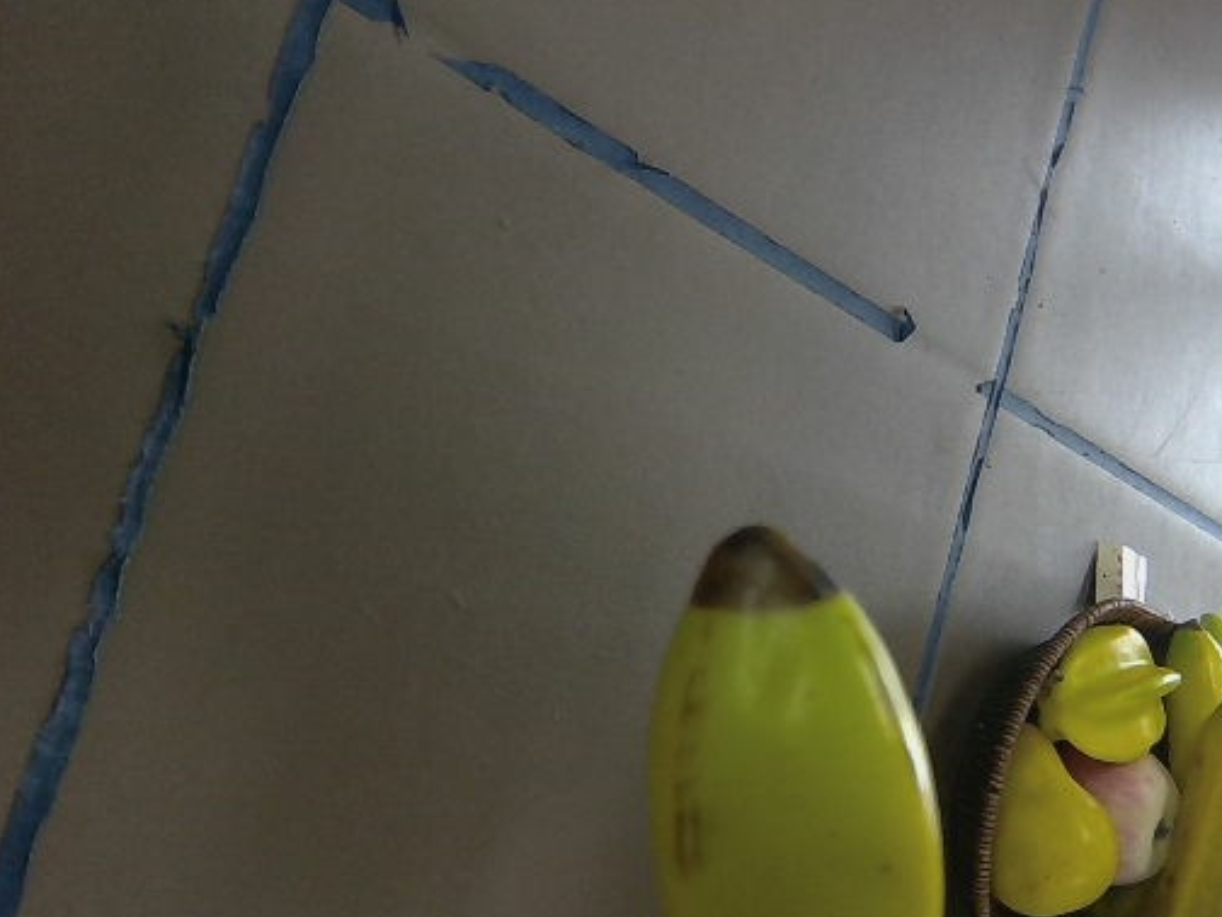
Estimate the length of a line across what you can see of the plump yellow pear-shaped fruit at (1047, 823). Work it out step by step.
True span ≈ 6.1 cm
Edge pixels: (1000, 815), (1117, 836)
Span in pixels = sqrt((1117 - 1000)^2 + (836 - 815)^2) = 119 px
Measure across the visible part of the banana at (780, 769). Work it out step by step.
True span ≈ 3.4 cm
Edge pixels: (651, 769), (929, 769)
Span in pixels = 929 - 651 = 278 px
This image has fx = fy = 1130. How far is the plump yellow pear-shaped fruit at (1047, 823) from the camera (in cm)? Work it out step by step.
Depth = focal length * true span / span in pixels = 1130 * 6.1 / 119 = 57.9 cm
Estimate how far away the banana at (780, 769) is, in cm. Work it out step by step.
Depth = focal length * true span / span in pixels = 1130 * 3.4 / 278 = 13.8 cm
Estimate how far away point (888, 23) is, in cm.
50.0
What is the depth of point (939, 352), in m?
0.555
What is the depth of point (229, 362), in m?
0.313
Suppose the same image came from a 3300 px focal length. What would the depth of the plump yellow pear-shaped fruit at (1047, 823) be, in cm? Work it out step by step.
Depth = focal length * true span / span in pixels = 3300 * 6.1 / 119 = 169.2 cm
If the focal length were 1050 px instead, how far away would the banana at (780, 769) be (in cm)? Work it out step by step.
Depth = focal length * true span / span in pixels = 1050 * 3.4 / 278 = 12.8 cm
